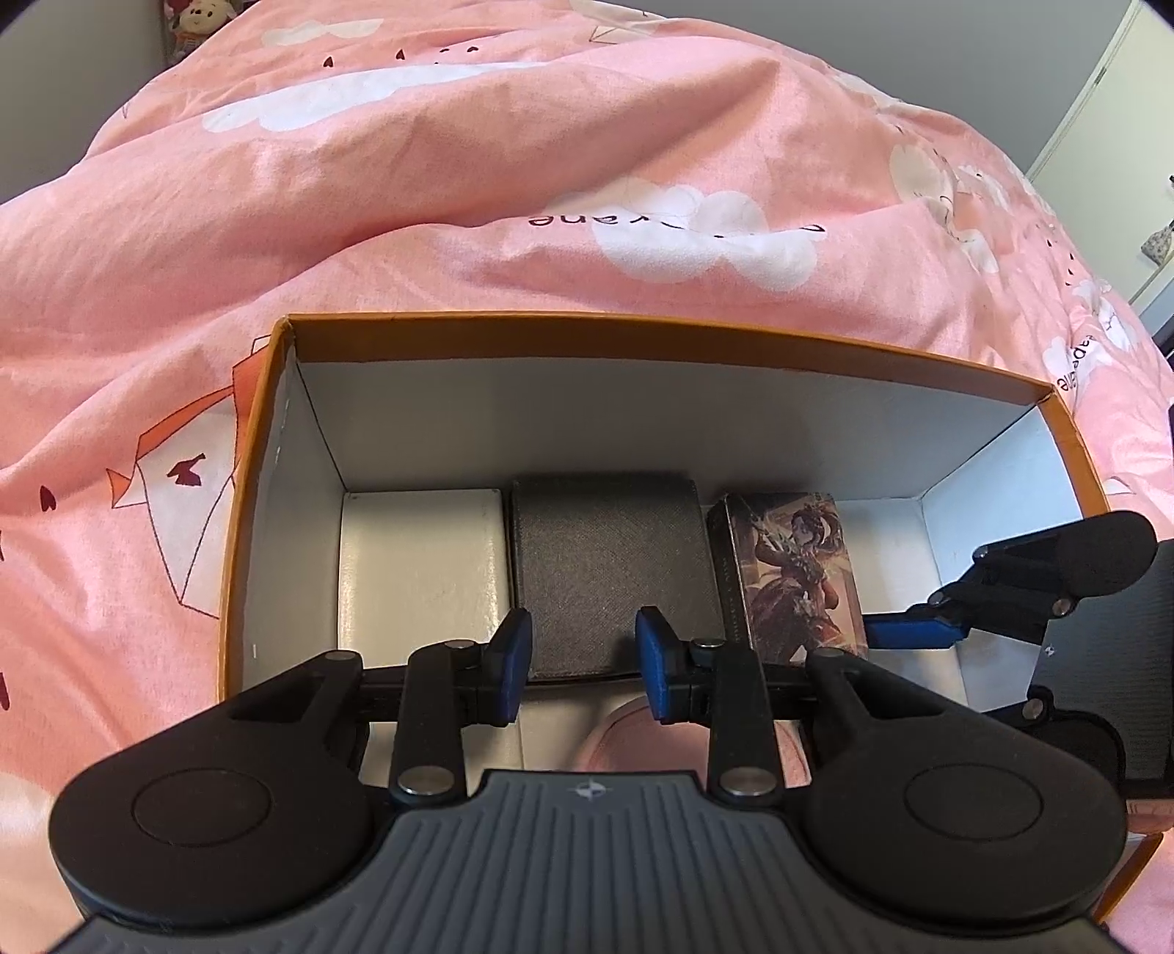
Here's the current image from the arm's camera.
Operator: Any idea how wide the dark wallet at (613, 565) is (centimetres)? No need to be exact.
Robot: I'd put it at 7 centimetres.
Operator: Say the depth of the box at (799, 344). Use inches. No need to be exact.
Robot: About 6 inches from the camera.
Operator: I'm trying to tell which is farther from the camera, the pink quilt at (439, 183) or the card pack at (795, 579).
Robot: The pink quilt, I'd say.
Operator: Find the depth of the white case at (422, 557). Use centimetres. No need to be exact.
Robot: Its depth is about 18 centimetres.
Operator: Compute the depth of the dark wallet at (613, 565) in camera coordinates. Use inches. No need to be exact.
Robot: Depth: 7 inches.
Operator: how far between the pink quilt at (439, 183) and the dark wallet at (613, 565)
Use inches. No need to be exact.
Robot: Approximately 8 inches.
